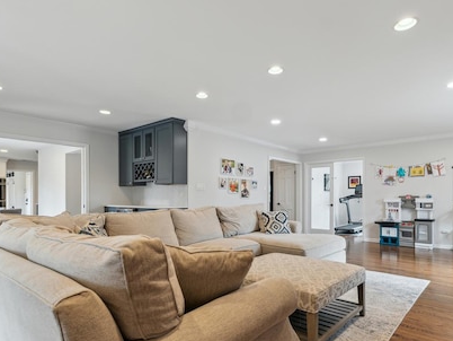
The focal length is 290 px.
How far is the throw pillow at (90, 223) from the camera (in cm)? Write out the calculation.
Endpoints: (74, 227), (104, 226)
Actual size ≈ 28.9 cm
Apparent size = √((104 - 74)² + (227 - 226)²) = 30 px
Depth = focal length · actual size / apparent size = 290 · 28.9 / 30 = 279.4 cm
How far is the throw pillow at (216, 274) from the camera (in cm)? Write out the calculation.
Endpoints: (170, 255), (254, 255)
Actual size ≈ 34.2 cm
Apparent size = 254 - 170 = 84 px
Depth = focal length · actual size / apparent size = 290 · 34.2 / 84 = 118.1 cm
